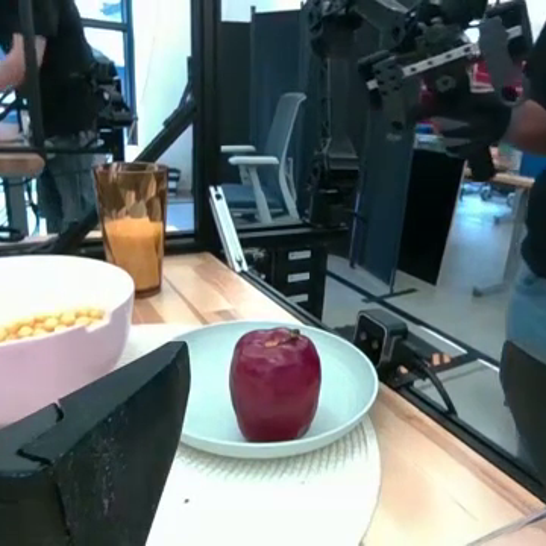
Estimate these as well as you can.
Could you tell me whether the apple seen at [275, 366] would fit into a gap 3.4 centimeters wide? No.
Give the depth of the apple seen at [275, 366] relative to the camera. Approximately 32.5 centimeters.
